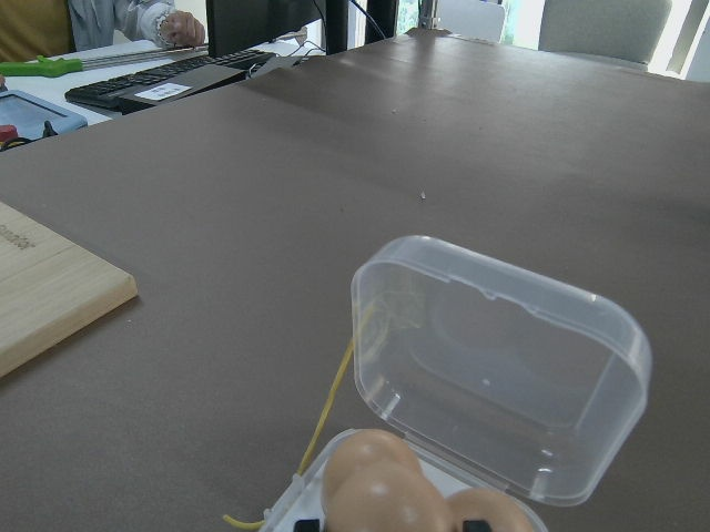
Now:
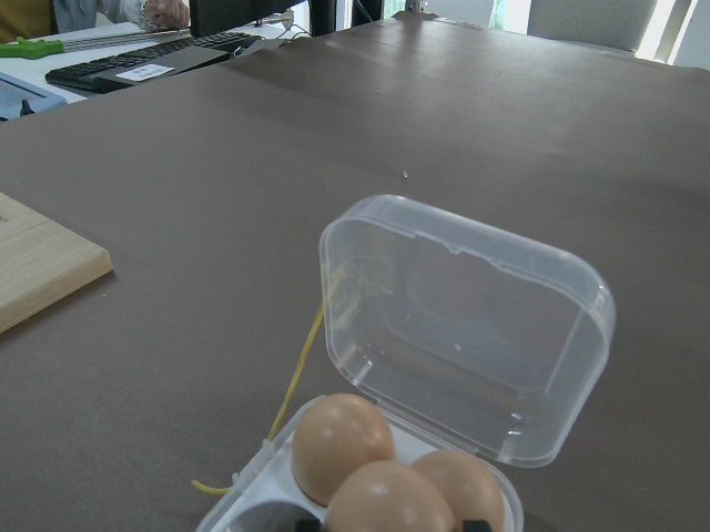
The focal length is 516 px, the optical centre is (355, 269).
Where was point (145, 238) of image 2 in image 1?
[169, 262]
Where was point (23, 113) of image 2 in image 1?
[46, 135]
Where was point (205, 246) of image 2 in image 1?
[228, 270]
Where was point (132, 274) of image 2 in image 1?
[156, 299]
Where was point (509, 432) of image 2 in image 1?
[540, 469]
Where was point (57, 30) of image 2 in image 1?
[75, 48]
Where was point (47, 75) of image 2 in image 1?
[66, 94]
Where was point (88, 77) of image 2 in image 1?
[107, 95]
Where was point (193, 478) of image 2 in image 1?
[222, 509]
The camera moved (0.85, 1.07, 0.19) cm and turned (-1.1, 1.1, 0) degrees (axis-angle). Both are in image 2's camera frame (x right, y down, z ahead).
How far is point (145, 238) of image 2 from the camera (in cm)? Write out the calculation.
Match in image 1: (169, 262)
Lens distortion: small
With the camera's turn undone = (169, 262) rotated by (1.1, -1.1, 0) degrees = (158, 252)
Parallax in y = 252 - 238 = 14 px
Pixels from centre = 252 - 269 = -17 px
Depth = (focal length * move down - pixels from centre * move ahead) / parallax = (516 * 1.07 - (-17) * 0.19) / 14 = (552.12 - (-3.23)) / 14 = 555.35 / 14 = 39.7 cm
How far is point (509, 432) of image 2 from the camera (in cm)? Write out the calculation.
Match in image 1: (540, 469)
Lens distortion: small
With the camera's turn undone = (540, 469) rotated by (1.1, -1.1, 0) degrees = (528, 456)
Parallax in y = 456 - 432 = 24 px
Pixels from centre = 456 - 269 = 187 px
Depth = (focal length * move down - pixels from centre * move ahead) / parallax = (516 * 1.07 - 187 * 0.19) / 24 = (552.12 - 35.53) / 24 = 516.59 / 24 = 21.5 cm
